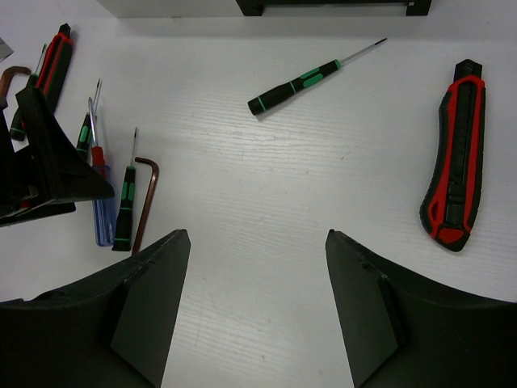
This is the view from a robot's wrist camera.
Looking at this picture, how long is the red-and-black utility knife?
A) 0.15m
B) 0.28m
A) 0.15m
What's the camera depth reading for the green screwdriver?
A) 0.31m
B) 0.22m
A) 0.31m
